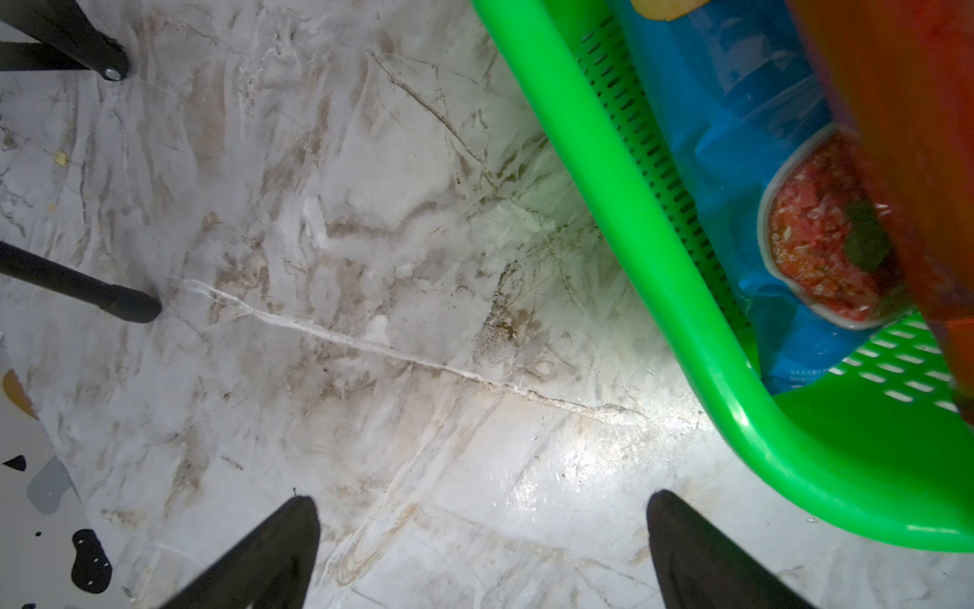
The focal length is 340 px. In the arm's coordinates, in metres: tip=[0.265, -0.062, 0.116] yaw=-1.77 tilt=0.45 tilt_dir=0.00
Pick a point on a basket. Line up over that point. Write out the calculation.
Basket: pixel (860, 445)
Where the gripper would land: (500, 401)
Error right in the picture ≈ 0.125 m
Error up in the picture ≈ 0.008 m, after correcting for the viewing angle (in raw pixels, the point is below the landing spot)
Picture right, in the arm's axes = (cos(yaw), sin(yaw)) = (cos(-1.77), sin(-1.77)) = (-0.198, -0.980)
Picture up, in the arm's axes = (-sin(yaw), cos(yaw)) = (0.980, -0.198)
Move = error right * picture right + error up * picture up = 0.125 * (-0.198, -0.980) + 0.008 * (0.980, -0.198) = (-0.017, -0.124) m
New position = tip + move = (0.265, -0.062) + (-0.017, -0.124) = (0.248, -0.186) m
Distance to move = sqrt((-0.017)^2 + (-0.124)^2) = 0.125 m
Lined up to begin with (within 0.02 m)? 0.125 >= 0.02, so no
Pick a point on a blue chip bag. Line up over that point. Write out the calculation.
Blue chip bag: pixel (762, 155)
Where the gripper would land: (500, 401)
Error right in the picture ≈ 0.094 m
Error up in the picture ≈ 0.100 m
Picture right, in the arm's axes = (cos(yaw), sin(yaw)) = (cos(-1.77), sin(-1.77)) = (-0.198, -0.980)
Picture up, in the arm's axes = (-sin(yaw), cos(yaw)) = (0.980, -0.198)
Move = error right * picture right + error up * picture up = 0.094 * (-0.198, -0.980) + 0.100 * (0.980, -0.198) = (0.079, -0.112) m
New position = tip + move = (0.265, -0.062) + (0.079, -0.112) = (0.344, -0.174) m
Distance to move = sqrt(0.079^2 + (-0.112)^2) = 0.137 m
Lined up to begin with (within 0.02 m)? 0.137 >= 0.02, so no
